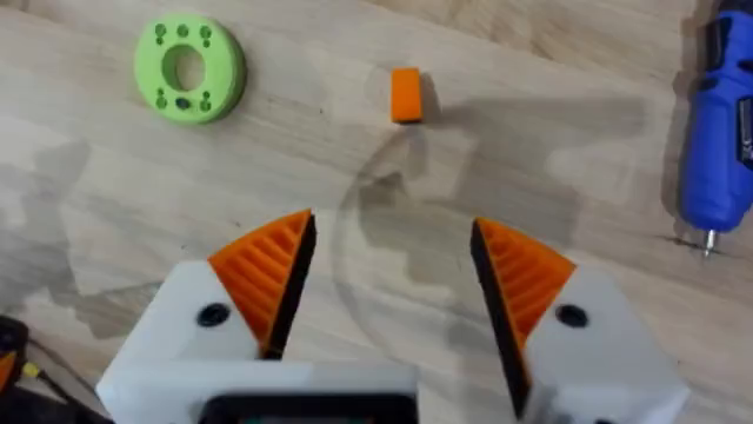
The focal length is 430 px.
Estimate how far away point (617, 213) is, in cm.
35.4
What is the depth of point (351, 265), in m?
0.38
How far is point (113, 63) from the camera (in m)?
0.38
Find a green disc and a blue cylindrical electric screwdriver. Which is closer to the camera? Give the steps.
Green disc: pixel (177, 33), depth ≈ 34.7 cm
Blue cylindrical electric screwdriver: pixel (718, 174), depth ≈ 30.4 cm
Comparison: 30.4 < 34.7
Closer: blue cylindrical electric screwdriver
